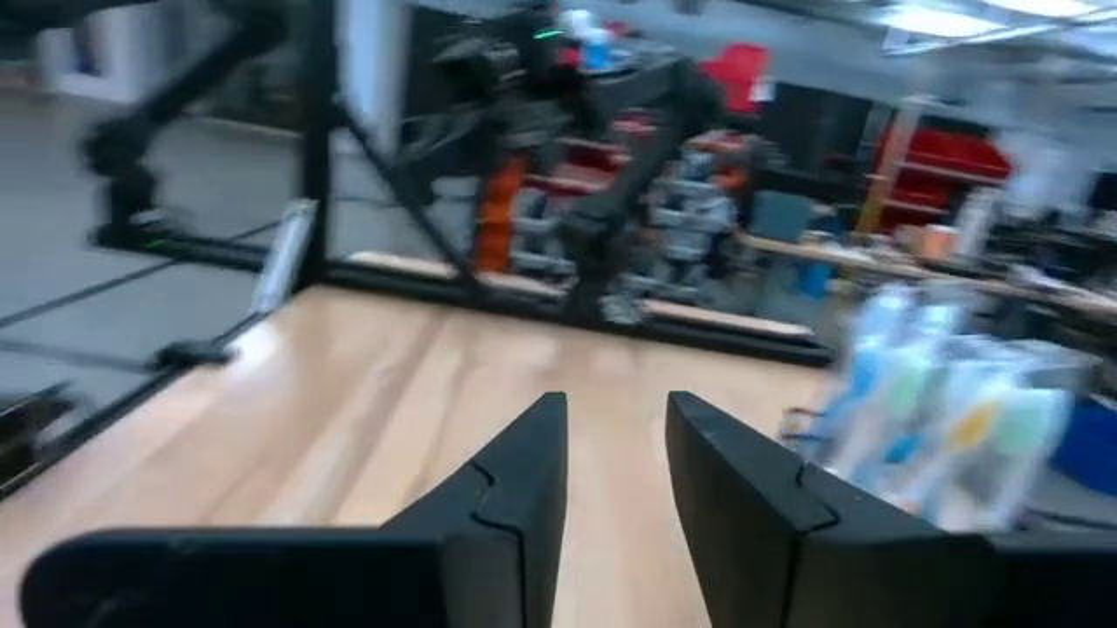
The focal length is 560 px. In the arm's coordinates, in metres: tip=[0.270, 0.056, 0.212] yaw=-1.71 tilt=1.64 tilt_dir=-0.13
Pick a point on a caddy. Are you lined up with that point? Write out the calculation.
Caddy: pixel (952, 428)
Spot straight below the gripper: below the image
Gap right in the image ≈ 0.157 m
Gap up in the image ≈ 0.109 m
Image right, in the arm's axes = (cos(yaw), sin(yaw)) = (cos(-1.71), sin(-1.71)) = (-0.139, -0.990)
Image up, in the arm's axes = (-sin(yaw), cos(yaw)) = (0.990, -0.139)
Move = gap right * image right + gap up * image up = 0.157 * (-0.139, -0.990) + 0.109 * (0.990, -0.139) = (0.086, -0.171) m
Goal = tip + move = (0.270, 0.056) + (0.086, -0.171) = (0.356, -0.115) m
Distance to move = sqrt(0.086^2 + (-0.171)^2) = 0.191 m
Lined up (within 0.02 m)? 0.191 >= 0.02, so no
